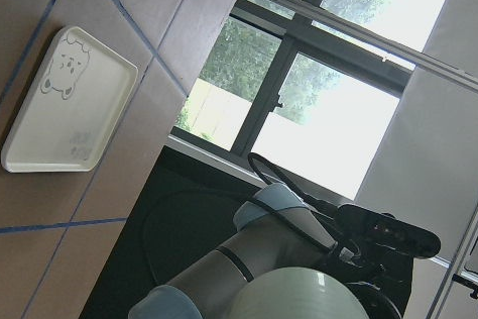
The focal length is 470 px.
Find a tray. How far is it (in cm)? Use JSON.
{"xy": [83, 86], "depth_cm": 76.3}
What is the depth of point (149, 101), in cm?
109.9
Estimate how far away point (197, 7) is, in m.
1.121
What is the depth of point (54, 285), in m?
1.043
